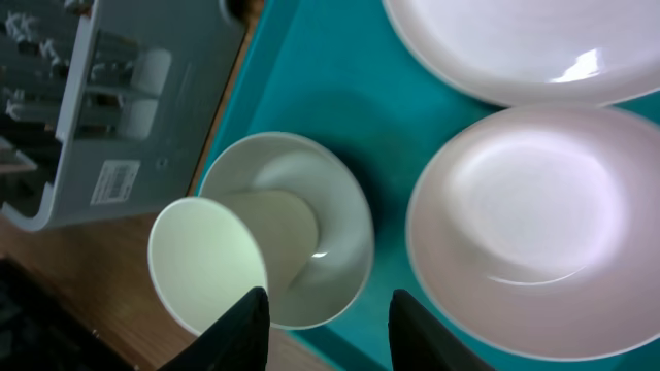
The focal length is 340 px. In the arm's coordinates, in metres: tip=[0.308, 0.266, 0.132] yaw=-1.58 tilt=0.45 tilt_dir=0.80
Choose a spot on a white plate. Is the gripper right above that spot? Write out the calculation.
White plate: at (523, 52)
Going straight down, the gripper lands at: (395, 214)
Offset right in the picture ≈ 0.067 m
Offset up in the picture ≈ 0.097 m
Picture right, in the arm's axes = (cos(yaw), sin(yaw)) = (cos(-1.58), sin(-1.58)) = (-0.009, -1.000)
Picture up, in the arm's axes = (-sin(yaw), cos(yaw)) = (1.000, -0.009)
Move = offset right * picture right + offset up * picture up = 0.067 * (-0.009, -1.000) + 0.097 * (1.000, -0.009) = (0.096, -0.068) m
New position = tip + move = (0.308, 0.266) + (0.096, -0.068) = (0.404, 0.198) m
Distance to move = sqrt(0.096^2 + (-0.068)^2) = 0.118 m
Lined up (within 0.02 m)? 0.118 >= 0.02, so no
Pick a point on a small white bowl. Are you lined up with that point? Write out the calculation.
Small white bowl: at (281, 161)
Going straight down, the gripper lands at: (395, 214)
Offset right in the picture ≈ -0.078 m
Offset up in the picture ≈ 0.033 m
Picture right, in the arm's axes = (cos(yaw), sin(yaw)) = (cos(-1.58), sin(-1.58)) = (-0.009, -1.000)
Picture up, in the arm's axes = (-sin(yaw), cos(yaw)) = (1.000, -0.009)
Move = offset right * picture right + offset up * picture up = -0.078 * (-0.009, -1.000) + 0.033 * (1.000, -0.009) = (0.034, 0.078) m
New position = tip + move = (0.308, 0.266) + (0.034, 0.078) = (0.342, 0.344) m
Distance to move = sqrt(0.034^2 + 0.078^2) = 0.085 m
Lined up (within 0.02 m)? 0.085 >= 0.02, so no
